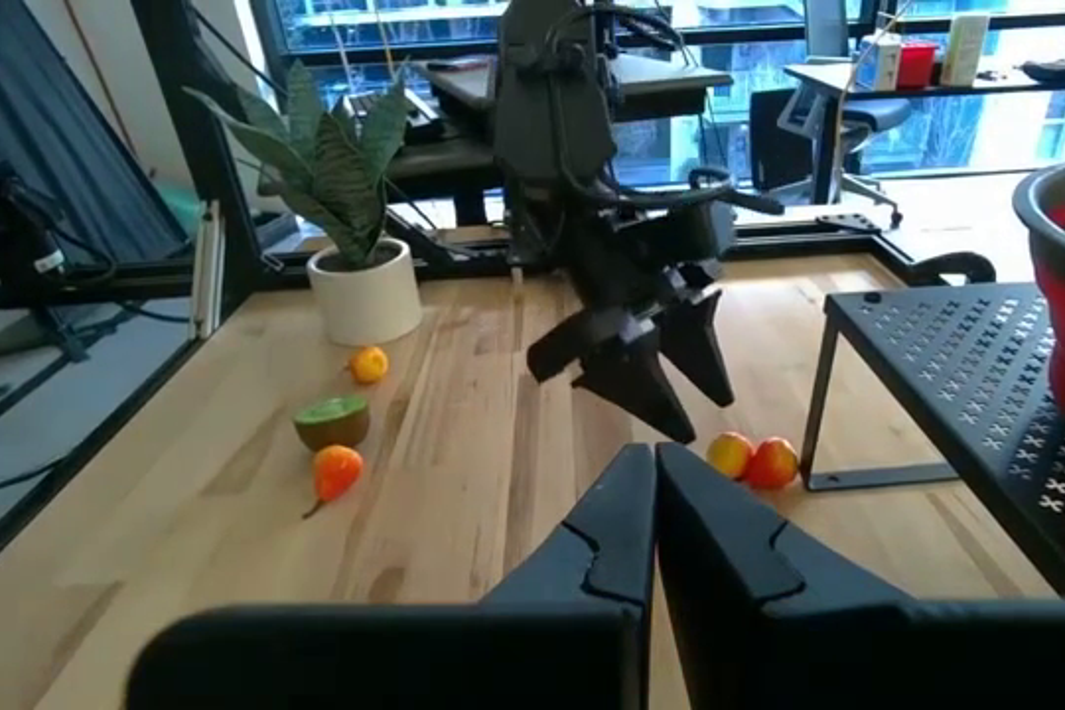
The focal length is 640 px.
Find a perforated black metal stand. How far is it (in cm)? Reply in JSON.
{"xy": [927, 472], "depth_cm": 42.2}
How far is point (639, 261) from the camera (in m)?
0.390
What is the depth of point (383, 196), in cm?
57.8
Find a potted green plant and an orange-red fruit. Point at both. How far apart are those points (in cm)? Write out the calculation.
Potted green plant: pixel (326, 158), depth ≈ 52.6 cm
Orange-red fruit: pixel (774, 464), depth ≈ 40.7 cm
Offset across the image ≈ 41.0 cm
Depth offset = 52.6 - 40.7 = 11.9 cm
Distance = √(offset across the image² + depth offset²) = √(41.0² + 11.9²) = 42.7 cm
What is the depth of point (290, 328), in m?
0.650
